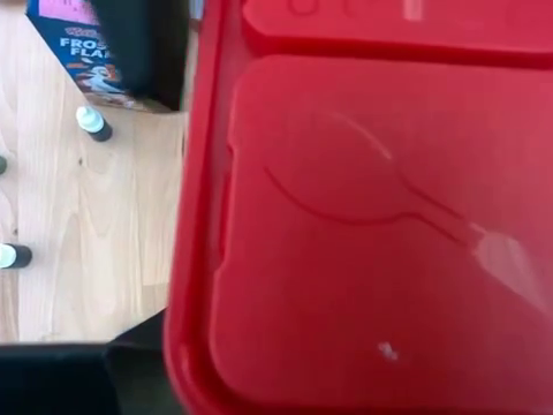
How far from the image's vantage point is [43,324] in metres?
0.313

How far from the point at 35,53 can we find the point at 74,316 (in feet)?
0.773

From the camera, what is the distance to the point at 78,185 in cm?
33.5

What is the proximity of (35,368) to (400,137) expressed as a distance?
50mm

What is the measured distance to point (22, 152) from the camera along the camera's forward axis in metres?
0.332

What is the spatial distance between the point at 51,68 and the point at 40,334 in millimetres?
231

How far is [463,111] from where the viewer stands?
0.053 metres

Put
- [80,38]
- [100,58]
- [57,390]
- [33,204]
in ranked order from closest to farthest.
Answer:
1. [57,390]
2. [80,38]
3. [100,58]
4. [33,204]

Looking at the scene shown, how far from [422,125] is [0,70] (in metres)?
0.405

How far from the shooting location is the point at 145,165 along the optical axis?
34.5 cm

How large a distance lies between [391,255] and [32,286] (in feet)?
1.137

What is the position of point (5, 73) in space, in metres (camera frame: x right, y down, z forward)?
(-0.238, -0.118, 0.341)

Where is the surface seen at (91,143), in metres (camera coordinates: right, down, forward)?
(-0.163, -0.057, 0.342)

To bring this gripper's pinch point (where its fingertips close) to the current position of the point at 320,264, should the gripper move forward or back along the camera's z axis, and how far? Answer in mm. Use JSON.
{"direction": "back", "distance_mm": 59}

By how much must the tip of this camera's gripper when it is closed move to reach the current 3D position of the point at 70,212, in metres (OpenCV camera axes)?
(-0.192, -0.014, 0.221)

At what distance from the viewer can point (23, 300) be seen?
314 mm

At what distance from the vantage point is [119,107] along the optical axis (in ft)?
1.146

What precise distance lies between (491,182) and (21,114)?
38.9cm

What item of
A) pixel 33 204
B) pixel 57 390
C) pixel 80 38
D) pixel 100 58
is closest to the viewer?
pixel 57 390

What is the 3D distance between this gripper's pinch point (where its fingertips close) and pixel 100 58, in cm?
25.0

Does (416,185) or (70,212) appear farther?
(70,212)

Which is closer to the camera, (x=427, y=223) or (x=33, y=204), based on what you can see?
(x=427, y=223)

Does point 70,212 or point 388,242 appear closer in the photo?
point 388,242

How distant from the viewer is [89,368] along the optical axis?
35mm

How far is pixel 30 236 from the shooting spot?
1.058 feet

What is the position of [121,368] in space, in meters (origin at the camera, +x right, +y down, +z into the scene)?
(-0.015, 0.016, 0.038)
